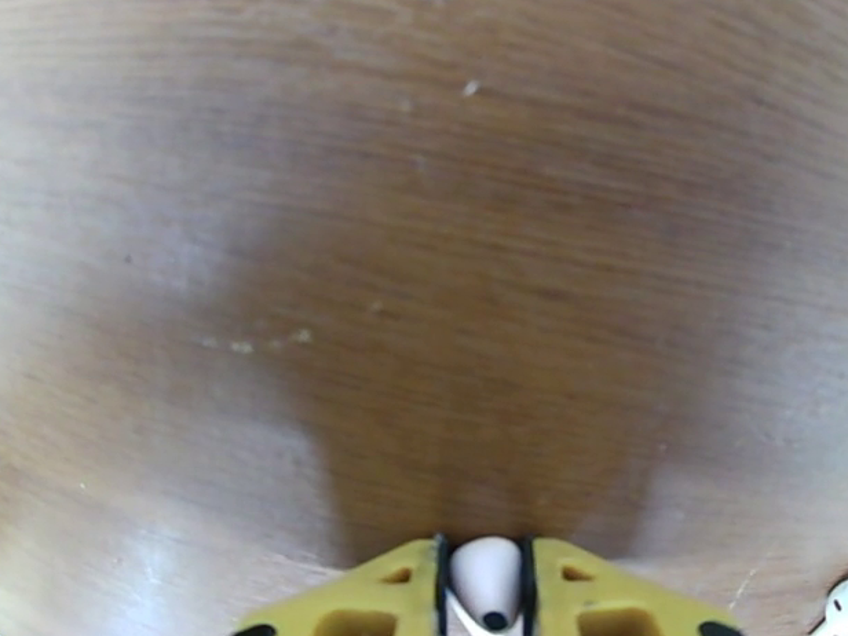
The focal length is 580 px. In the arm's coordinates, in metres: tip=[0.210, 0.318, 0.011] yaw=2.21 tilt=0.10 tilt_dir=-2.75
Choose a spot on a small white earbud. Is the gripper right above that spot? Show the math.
Small white earbud: at (482, 580)
Spot straight below the gripper: (508, 560)
Error right in the image ≈ -0.005 m
Error up in the image ≈ 0.005 m, ignoring height (the point only appears below the landing spot because of the viewpoint)
Image right, in the arm's axes = (cos(yaw), sin(yaw)) = (cos(2.21), sin(2.21)) = (-0.597, 0.803)
Image up, in the arm's axes = (-sin(yaw), cos(yaw)) = (-0.803, -0.597)
Move = error right × image right + error up × image up = -0.005 × (-0.597, 0.803) + 0.005 × (-0.803, -0.597) = (-0.001, -0.007) m
Goal = tip + move = (0.210, 0.318) + (-0.001, -0.007) = (0.209, 0.311) m
Length of the move = √((-0.001)² + (-0.007)²) = 0.007 m
Lined up (within 0.02 m)? 0.007 < 0.02, so yes
